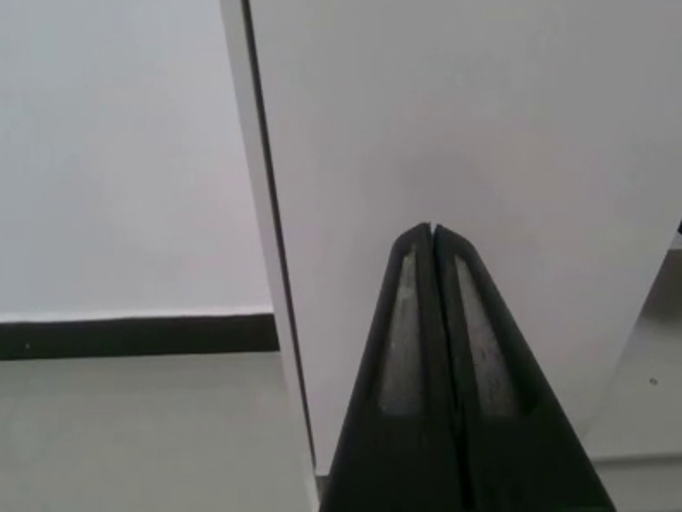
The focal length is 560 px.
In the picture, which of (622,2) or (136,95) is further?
(136,95)

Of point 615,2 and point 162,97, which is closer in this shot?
point 615,2

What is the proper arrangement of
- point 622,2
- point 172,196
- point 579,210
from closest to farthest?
point 622,2 < point 579,210 < point 172,196

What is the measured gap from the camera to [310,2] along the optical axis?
0.258 metres

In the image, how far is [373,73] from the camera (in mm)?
280

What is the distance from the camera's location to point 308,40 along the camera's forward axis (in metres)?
0.269

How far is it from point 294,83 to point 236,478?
0.571m

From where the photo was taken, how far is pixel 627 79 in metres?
0.284

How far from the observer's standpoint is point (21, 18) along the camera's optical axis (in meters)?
0.563

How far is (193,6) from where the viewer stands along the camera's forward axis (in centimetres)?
55.0

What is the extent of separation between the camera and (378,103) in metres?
0.291

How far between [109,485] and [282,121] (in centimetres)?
60.4

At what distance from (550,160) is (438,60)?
3.55 inches

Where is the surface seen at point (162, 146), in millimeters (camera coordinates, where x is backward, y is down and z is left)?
(-646, -120, 196)

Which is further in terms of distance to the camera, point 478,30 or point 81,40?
point 81,40

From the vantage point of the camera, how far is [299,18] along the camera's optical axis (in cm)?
26.2

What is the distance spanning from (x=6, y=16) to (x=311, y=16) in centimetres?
44.1

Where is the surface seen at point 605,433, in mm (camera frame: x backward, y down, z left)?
(-562, 184, -274)

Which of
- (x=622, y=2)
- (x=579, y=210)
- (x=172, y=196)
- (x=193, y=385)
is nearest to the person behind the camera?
(x=622, y=2)

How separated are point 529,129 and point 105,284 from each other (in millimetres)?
638

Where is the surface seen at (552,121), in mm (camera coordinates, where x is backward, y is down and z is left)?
(-299, -73, -114)

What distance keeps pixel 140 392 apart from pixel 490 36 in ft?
2.320

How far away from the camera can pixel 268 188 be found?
31.8 cm
